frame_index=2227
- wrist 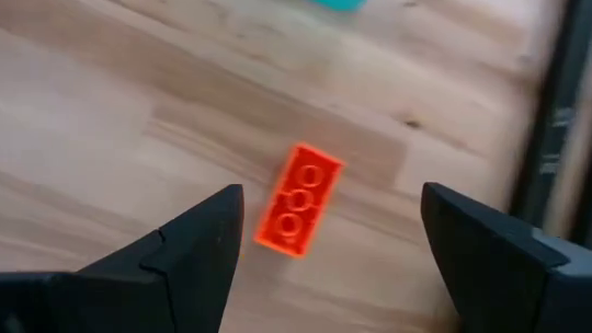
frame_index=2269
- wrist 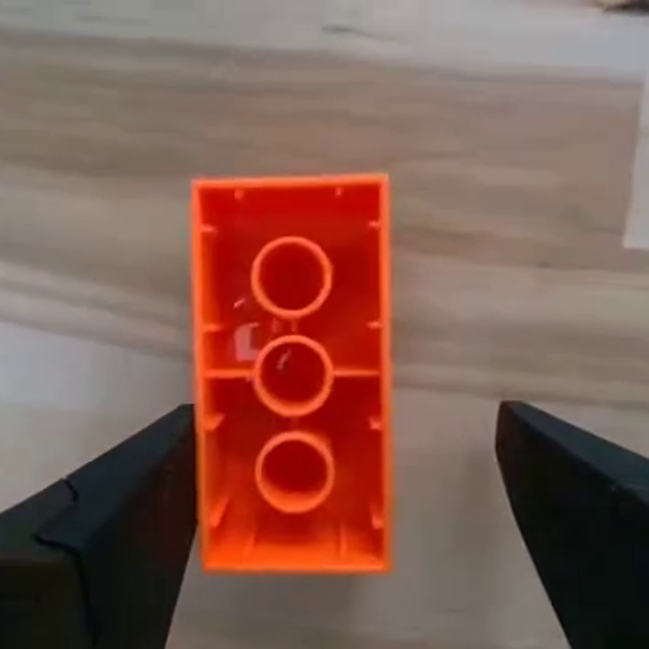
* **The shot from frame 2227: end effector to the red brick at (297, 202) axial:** 9.5 cm
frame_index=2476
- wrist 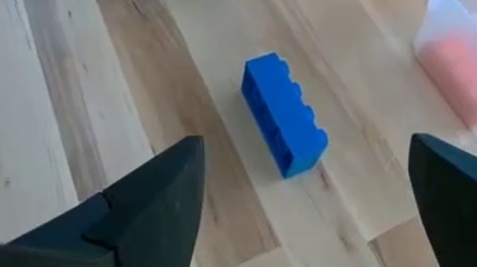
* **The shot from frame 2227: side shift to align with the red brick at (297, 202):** left by 1.5 cm
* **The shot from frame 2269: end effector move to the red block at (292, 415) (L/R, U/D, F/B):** left by 1.2 cm, up by 0.8 cm, back by 1.1 cm
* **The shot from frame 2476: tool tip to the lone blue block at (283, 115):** 13.1 cm
